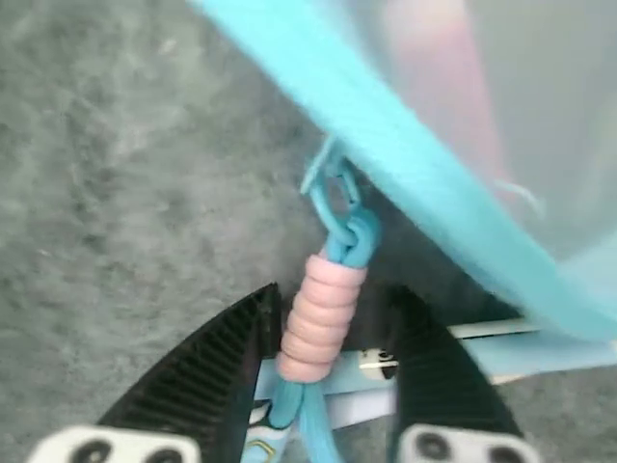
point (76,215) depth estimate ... 11.7 centimetres
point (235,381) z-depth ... 9.3 centimetres
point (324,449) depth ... 11.6 centimetres
